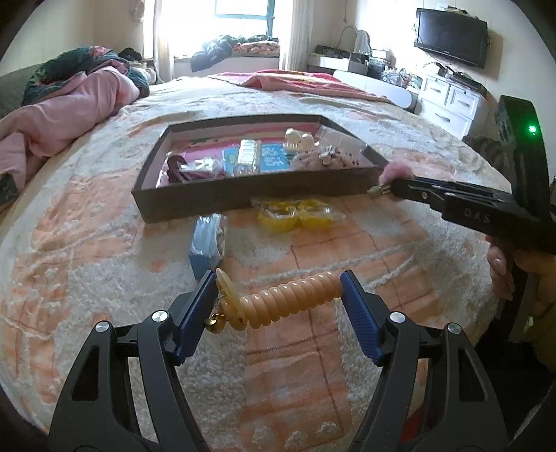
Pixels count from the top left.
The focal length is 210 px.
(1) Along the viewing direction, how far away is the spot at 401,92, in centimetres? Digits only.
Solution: 137.9
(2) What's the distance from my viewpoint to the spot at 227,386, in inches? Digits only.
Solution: 3.8
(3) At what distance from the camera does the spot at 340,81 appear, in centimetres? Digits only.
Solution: 131.2
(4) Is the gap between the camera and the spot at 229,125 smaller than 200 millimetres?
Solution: no
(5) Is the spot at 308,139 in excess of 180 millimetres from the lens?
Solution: yes
